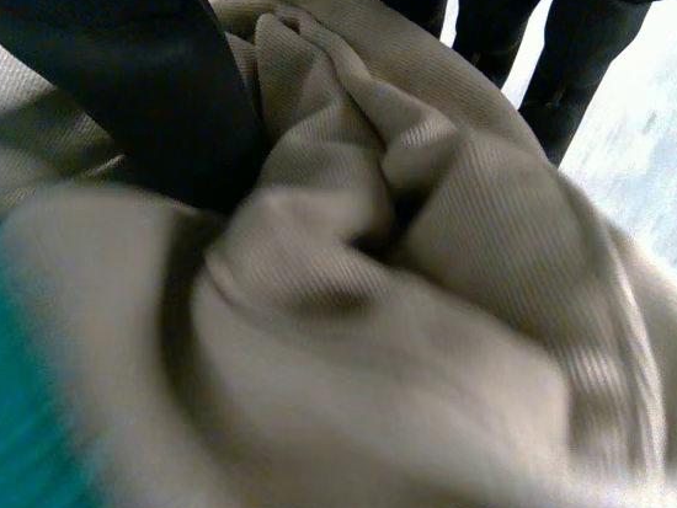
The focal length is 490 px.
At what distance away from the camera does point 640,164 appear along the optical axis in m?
0.455

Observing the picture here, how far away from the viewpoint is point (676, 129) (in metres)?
0.451

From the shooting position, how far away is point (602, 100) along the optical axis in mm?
468

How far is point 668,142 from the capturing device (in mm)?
452

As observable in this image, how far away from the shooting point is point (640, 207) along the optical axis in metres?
0.452

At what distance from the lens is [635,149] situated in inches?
17.99

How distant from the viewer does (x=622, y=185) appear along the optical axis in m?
0.457

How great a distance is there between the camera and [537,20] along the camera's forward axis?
489mm

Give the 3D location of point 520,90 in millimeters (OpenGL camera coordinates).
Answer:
(184, 166, -482)

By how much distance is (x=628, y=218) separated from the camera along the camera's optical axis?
1.486ft
